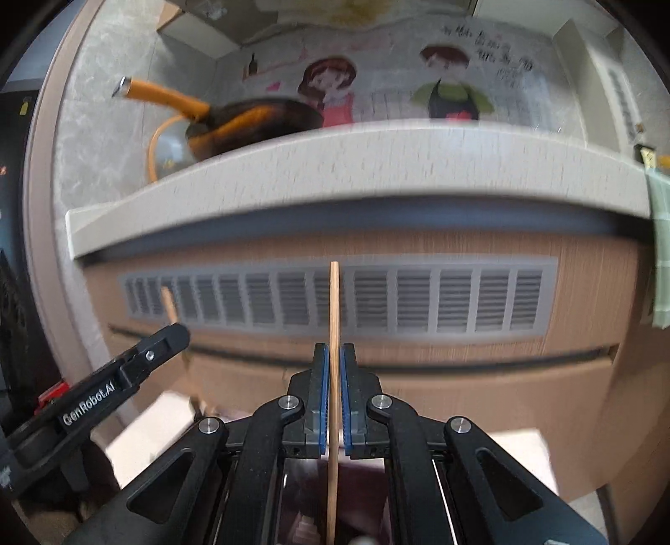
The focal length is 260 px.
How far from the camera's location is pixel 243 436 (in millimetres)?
64

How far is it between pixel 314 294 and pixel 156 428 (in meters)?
0.335

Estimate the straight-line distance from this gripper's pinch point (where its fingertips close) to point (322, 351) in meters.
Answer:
0.022

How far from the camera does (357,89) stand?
0.634 meters

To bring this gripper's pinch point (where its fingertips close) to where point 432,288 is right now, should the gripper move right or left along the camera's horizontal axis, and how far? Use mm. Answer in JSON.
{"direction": "right", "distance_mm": 85}

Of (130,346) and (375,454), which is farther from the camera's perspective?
(130,346)

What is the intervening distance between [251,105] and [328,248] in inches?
13.08

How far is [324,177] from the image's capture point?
0.607ft

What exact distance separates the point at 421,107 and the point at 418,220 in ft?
2.150

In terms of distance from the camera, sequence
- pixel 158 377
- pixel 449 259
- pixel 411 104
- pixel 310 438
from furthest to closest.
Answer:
pixel 411 104, pixel 158 377, pixel 449 259, pixel 310 438

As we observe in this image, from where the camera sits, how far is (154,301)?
31.0cm

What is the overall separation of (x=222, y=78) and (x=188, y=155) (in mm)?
421

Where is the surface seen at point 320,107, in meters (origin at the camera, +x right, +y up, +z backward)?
(-0.042, 0.559, -0.680)

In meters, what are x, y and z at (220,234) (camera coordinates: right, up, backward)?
(-0.121, 0.053, -0.253)

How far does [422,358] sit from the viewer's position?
235 mm

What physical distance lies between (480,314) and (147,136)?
2.742 feet

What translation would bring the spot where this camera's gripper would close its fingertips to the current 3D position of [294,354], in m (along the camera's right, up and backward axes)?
(-0.043, -0.040, -0.140)

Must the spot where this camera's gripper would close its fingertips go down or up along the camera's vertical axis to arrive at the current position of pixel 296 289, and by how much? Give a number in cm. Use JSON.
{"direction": "up", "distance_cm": 3.2}

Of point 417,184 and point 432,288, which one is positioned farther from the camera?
point 432,288

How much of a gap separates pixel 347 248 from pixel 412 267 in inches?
2.29

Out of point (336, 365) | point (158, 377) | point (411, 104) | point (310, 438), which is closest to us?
point (310, 438)

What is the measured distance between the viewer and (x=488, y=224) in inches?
7.35

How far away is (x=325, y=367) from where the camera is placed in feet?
0.326

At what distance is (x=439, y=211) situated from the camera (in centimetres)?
19.5

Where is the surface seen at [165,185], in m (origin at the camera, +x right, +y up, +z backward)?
(-0.182, 0.106, -0.222)

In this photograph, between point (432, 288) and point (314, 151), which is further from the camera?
point (432, 288)

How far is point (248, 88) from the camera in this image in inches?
27.41
